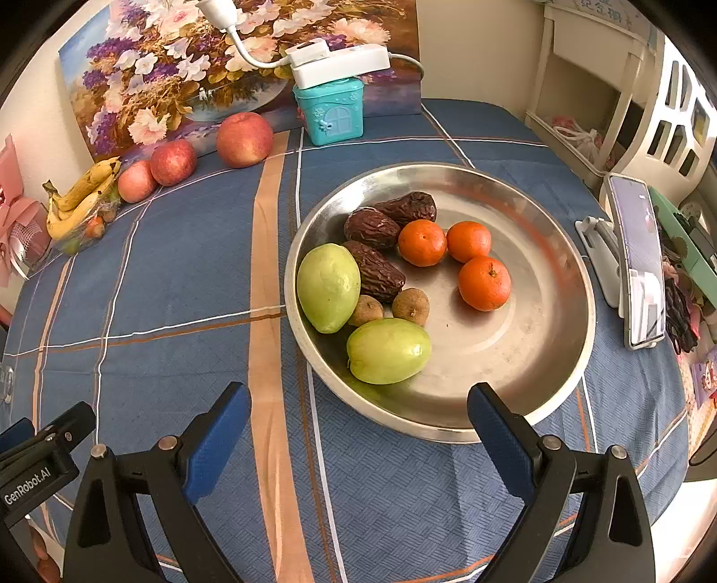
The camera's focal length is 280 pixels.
Input: Estimate how far from the lens the steel dish at <551, 359> is. (in inches) Use a full sentence.
Output: In camera coordinates, the steel dish at <551, 359> has a depth of 6.0in.
Input: How far does point <403, 187> lie from the point of view of this shot in inches? Use a full sentence.
Output: The range from the camera to point <403, 187> is 8.9in.
Input: If I'm looking through this camera, how far away is point <171, 371> in inches? Use a full sentence.
Output: Point <171, 371> has a depth from the camera of 7.1in.
Input: If you measured from the camera, would point <264, 253> or point <330, 145> be closer? Use a full sentence.
Output: Comparing how far point <264, 253> and point <330, 145> are from the camera, the nearer is point <264, 253>.
